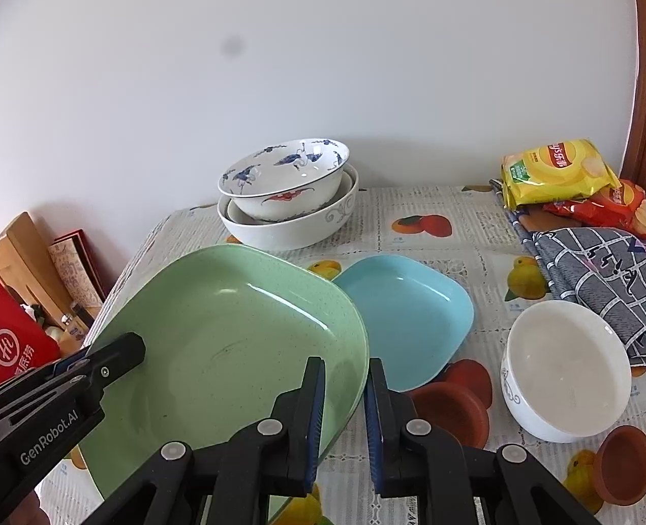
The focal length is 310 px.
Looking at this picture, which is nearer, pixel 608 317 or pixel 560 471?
pixel 560 471

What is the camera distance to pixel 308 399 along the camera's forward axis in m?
0.088

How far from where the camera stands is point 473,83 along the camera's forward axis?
396 mm

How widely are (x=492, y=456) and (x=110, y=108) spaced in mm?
711

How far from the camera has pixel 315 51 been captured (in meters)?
0.399

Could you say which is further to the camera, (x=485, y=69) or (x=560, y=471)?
(x=485, y=69)

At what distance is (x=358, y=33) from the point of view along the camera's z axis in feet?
1.230

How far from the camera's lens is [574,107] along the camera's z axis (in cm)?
37.2

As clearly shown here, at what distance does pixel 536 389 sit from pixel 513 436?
0.051 meters

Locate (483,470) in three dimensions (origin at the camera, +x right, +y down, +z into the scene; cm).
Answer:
(3.8, 5.0, 5.6)

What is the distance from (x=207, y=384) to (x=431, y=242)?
1.070 feet

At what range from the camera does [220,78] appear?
432 mm

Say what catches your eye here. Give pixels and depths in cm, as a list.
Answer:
- sky-blue plate [408, 317]: 29.9 cm

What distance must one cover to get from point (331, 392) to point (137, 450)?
10.8 cm

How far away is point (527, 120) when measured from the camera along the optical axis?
0.411 metres

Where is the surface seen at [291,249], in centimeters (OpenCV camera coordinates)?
(-3.9, -1.6, 39.2)

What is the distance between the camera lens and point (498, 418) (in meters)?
0.208

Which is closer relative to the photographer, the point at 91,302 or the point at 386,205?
the point at 386,205
